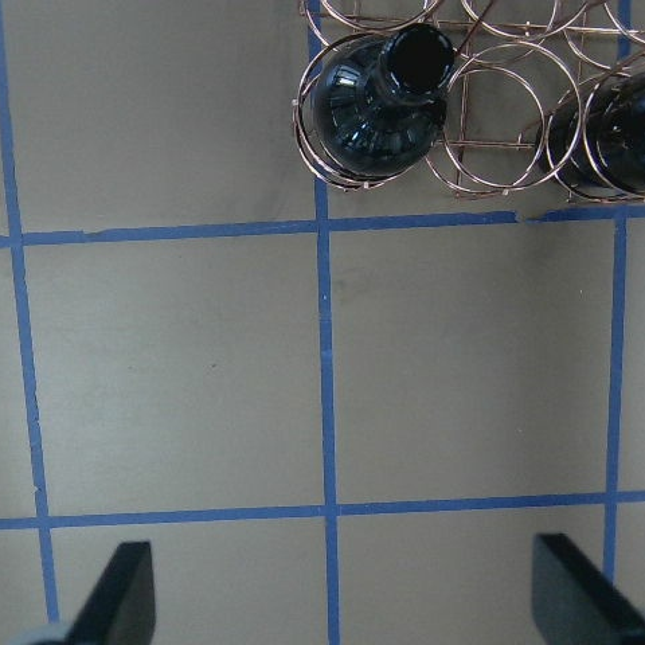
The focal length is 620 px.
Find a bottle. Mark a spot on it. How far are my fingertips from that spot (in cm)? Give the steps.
Where the fingertips would meet: pixel (339, 551), depth ≈ 16.0 cm
Bottle: pixel (389, 131), depth ≈ 30.6 cm
Forward = object depth - fingertip depth = 30.6 - 16.0 = 14.6 cm
Right of the fingertips ≈ 3.5 cm
Down from the fingertips ≈ -15.2 cm
Total distance = √(forward² + right² + down²) = √(14.6² + 3.5² + (-15.2)²) = 21.4 cm
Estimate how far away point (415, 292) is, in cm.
49.9
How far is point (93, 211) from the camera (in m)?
0.49
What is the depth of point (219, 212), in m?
0.49
